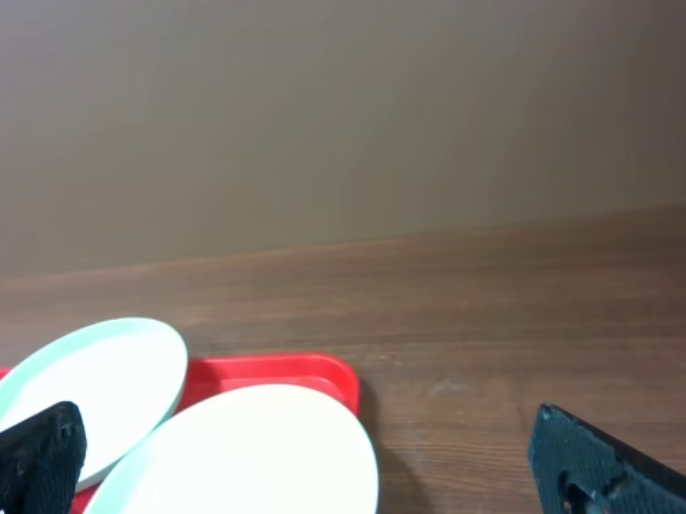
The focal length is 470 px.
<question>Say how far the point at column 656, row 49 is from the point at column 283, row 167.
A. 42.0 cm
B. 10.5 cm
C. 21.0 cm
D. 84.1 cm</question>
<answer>A</answer>
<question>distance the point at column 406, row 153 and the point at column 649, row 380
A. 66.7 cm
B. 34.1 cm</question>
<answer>B</answer>
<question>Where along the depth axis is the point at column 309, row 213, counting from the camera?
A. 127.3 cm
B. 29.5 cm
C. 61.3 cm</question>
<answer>C</answer>
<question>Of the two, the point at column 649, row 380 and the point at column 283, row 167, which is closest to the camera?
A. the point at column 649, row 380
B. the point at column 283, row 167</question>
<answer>A</answer>
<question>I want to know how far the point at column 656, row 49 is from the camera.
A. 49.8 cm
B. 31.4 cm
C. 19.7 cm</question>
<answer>A</answer>
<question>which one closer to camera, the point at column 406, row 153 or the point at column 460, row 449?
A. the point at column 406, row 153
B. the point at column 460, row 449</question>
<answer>B</answer>
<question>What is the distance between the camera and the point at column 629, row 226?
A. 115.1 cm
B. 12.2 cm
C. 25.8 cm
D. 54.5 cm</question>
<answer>D</answer>
